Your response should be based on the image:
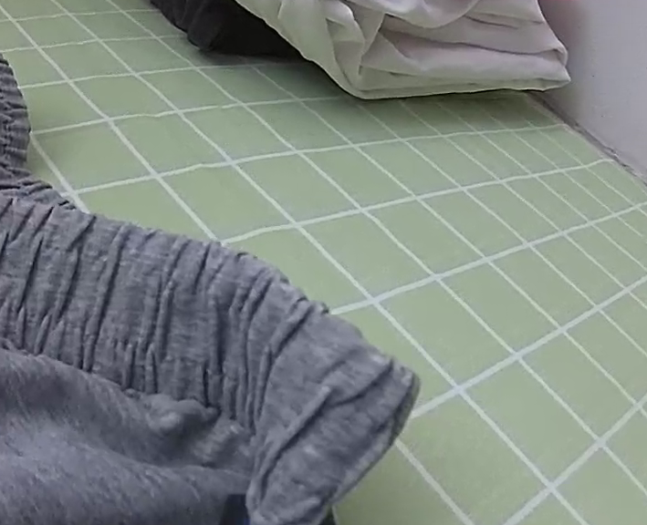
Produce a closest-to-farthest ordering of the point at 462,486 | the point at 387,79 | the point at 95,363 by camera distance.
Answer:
the point at 95,363
the point at 462,486
the point at 387,79

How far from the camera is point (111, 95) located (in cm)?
32.0

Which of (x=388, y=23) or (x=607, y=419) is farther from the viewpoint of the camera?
(x=388, y=23)

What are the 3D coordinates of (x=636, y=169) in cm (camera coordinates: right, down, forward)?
(24.4, -7.7, 48.9)

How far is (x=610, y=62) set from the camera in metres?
0.484

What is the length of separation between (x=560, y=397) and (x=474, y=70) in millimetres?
236

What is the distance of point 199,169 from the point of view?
0.945 ft

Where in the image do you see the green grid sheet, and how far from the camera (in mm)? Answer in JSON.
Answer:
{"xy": [495, 264], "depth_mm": 305}

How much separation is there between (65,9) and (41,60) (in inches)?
3.55

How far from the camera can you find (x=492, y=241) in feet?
1.051

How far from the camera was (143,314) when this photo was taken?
154 millimetres

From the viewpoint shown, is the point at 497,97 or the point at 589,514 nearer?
the point at 589,514

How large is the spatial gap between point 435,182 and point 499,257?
0.059 m

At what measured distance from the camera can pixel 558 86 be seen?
0.481 metres

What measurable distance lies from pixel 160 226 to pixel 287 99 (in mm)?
150

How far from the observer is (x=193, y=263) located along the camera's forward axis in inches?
6.24

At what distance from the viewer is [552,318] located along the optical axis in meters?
0.288

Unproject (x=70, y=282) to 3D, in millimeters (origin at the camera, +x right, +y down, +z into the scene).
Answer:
(-61, 4, 157)
